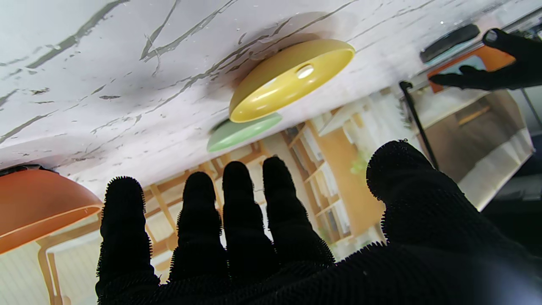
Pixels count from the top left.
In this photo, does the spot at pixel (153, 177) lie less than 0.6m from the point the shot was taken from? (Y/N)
Y.

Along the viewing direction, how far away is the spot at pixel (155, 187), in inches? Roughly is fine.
Approx. 21in.

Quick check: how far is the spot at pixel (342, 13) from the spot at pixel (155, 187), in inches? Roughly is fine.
Approx. 21in.

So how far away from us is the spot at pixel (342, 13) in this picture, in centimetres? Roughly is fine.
Approx. 13cm.

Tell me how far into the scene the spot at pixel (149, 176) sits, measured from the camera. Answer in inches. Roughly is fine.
Approx. 14in.

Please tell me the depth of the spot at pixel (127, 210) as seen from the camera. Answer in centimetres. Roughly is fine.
Approx. 10cm.

